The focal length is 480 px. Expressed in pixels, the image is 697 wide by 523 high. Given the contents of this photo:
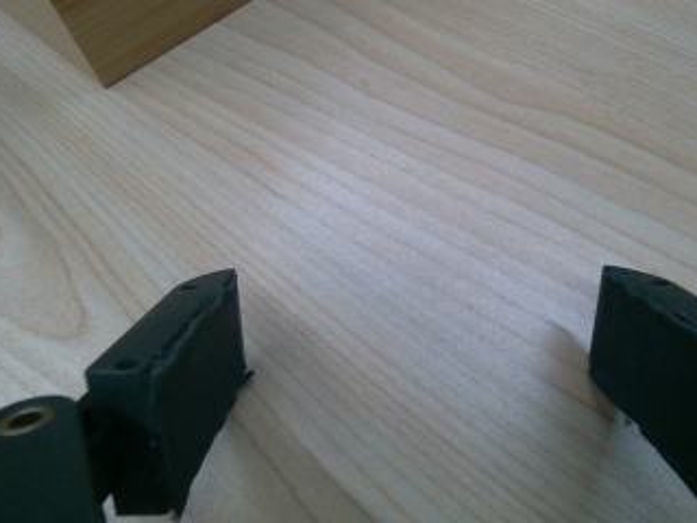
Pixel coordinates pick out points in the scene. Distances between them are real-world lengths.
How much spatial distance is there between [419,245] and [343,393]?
0.040m

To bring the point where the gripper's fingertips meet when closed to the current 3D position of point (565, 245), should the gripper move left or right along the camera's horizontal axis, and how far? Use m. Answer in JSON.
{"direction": "right", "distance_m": 0.037}

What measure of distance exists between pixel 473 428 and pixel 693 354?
4.4 cm

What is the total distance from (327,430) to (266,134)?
0.084m

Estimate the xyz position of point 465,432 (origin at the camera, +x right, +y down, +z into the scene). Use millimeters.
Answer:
(23, 34, 94)

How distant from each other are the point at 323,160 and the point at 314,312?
4.5 centimetres

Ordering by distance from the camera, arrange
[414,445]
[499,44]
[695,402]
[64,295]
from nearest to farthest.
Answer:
1. [695,402]
2. [414,445]
3. [64,295]
4. [499,44]

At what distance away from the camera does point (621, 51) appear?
0.147 metres

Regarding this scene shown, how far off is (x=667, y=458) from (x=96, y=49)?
167 mm

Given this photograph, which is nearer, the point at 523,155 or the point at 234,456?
the point at 234,456

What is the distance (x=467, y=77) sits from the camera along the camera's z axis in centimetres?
14.5

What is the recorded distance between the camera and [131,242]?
121mm

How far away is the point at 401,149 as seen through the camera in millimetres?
131

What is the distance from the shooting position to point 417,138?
0.437ft

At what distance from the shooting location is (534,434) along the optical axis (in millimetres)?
92

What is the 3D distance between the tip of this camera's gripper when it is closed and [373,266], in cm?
1.1

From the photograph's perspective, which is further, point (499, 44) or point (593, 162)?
point (499, 44)

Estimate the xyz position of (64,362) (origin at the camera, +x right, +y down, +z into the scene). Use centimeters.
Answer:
(-6.2, 2.2, 10.6)

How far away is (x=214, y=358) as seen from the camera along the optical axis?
7.5 cm

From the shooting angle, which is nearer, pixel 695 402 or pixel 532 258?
pixel 695 402

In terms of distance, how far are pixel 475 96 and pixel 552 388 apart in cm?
8.8

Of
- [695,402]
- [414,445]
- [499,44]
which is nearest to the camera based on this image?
[695,402]

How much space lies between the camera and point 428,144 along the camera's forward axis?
0.132 meters

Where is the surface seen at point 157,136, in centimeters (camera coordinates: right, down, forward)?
(-5.4, -3.6, 13.8)

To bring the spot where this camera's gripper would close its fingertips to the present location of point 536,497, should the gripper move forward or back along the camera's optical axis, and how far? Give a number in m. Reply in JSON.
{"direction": "back", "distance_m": 0.025}

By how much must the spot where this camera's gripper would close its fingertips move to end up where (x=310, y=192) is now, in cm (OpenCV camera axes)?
(-2.6, -2.5, 1.4)

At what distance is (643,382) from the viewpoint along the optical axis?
7.2cm
